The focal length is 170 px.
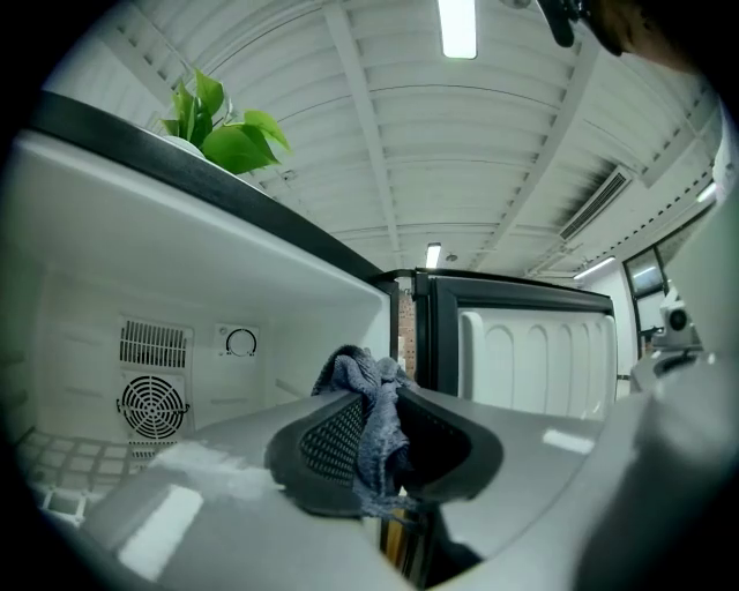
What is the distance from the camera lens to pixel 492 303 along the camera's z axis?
0.500ft

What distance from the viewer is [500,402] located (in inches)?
5.48

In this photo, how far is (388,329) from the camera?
167mm

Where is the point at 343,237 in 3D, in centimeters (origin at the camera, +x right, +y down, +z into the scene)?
(-56.5, -110.0, 290.0)

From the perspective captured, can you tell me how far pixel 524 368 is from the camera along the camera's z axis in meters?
0.149

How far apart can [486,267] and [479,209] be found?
1.799 m

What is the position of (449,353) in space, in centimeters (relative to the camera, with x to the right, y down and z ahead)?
(6.0, 4.4, 13.4)

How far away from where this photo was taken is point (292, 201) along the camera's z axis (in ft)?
6.769

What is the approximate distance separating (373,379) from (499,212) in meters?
2.919

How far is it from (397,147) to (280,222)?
6.425 feet

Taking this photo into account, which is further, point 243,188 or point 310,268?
point 310,268

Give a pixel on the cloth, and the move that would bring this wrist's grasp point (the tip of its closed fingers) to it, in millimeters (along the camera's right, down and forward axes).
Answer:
(372, 417), offset (-10, 20, -13)

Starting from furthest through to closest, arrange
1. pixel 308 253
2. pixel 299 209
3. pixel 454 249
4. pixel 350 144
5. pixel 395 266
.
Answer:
pixel 395 266 → pixel 454 249 → pixel 299 209 → pixel 350 144 → pixel 308 253

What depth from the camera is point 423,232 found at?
269.1 centimetres

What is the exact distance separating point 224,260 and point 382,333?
134 millimetres

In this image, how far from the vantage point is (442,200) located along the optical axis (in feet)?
6.554

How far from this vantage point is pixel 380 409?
0.098 m

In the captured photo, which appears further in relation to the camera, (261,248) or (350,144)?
(350,144)
